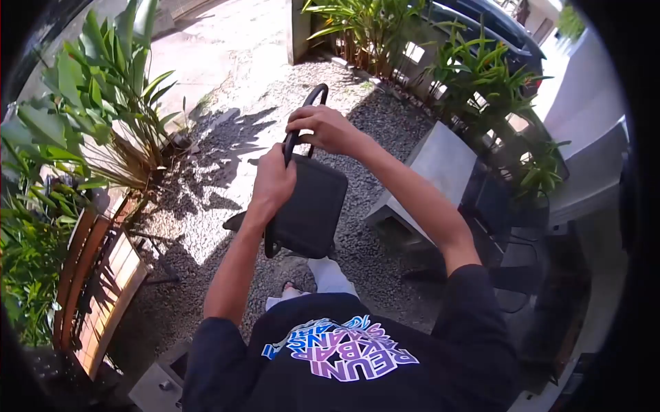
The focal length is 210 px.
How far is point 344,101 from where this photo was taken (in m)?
1.660

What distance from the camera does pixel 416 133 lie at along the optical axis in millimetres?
1615

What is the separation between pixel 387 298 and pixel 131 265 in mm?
1684

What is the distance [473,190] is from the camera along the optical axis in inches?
54.42

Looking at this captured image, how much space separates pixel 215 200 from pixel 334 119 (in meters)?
1.344

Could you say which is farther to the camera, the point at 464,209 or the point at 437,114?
the point at 437,114

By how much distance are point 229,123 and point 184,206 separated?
0.789 metres

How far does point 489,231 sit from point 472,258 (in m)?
1.595

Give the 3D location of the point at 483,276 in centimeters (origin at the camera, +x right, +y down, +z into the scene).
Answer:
(25.9, 11.5, 22.6)

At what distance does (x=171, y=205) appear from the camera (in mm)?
1404

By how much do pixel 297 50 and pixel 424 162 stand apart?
1.482m

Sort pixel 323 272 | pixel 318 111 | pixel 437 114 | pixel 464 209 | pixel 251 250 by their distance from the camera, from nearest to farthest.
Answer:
pixel 251 250 → pixel 318 111 → pixel 323 272 → pixel 464 209 → pixel 437 114

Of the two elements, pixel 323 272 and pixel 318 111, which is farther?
pixel 323 272

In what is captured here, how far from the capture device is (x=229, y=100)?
6.146ft

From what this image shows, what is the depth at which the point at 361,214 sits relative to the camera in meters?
1.445

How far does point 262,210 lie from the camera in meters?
0.317

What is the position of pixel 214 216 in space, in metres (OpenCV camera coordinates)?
(-0.702, 0.117, 1.419)

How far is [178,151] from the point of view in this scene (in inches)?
59.65

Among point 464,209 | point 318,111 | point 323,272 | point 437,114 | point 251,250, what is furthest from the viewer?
point 437,114

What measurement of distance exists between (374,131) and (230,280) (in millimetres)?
1605

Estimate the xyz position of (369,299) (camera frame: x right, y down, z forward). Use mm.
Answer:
(399, 692, 1326)

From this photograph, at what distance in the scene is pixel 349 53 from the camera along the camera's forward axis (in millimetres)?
1694
